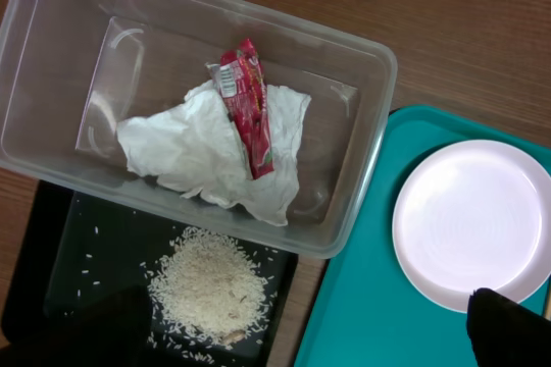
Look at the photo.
Prompt: Advance the TCP 20 centimeters along its approach direction: would it remain short of the white plate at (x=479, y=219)?
Response: yep

Prompt: What distance is the black tray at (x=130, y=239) from the robot's fingertips? (in cm) A rough figure will do.
Response: approx. 34 centimeters

Prompt: Which side of the fingers is the white plate on, and how far over? (in cm) A rough figure will do.
Response: right: 19 centimeters

